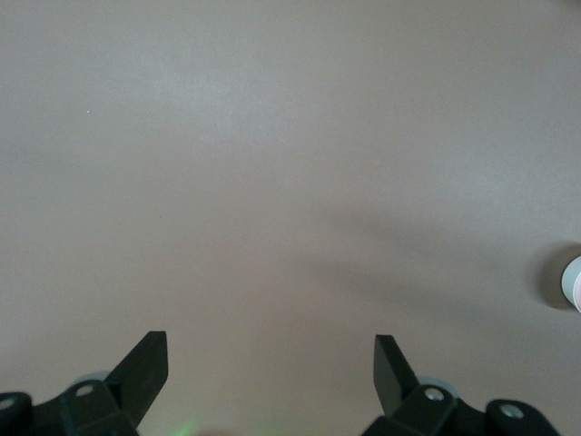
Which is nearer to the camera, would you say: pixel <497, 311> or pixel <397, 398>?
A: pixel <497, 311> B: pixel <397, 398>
B
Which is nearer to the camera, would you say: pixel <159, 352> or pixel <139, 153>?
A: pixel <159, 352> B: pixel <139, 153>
A
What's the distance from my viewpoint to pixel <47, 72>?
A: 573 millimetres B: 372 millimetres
A
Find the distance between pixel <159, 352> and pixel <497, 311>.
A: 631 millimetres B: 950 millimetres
A
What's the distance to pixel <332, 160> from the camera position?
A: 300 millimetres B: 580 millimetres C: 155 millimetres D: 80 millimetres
B
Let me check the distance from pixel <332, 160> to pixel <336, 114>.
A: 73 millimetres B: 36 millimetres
A
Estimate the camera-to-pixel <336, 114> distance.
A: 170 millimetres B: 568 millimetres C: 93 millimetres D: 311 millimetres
B
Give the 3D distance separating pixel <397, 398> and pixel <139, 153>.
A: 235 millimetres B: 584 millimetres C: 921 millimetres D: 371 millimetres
B
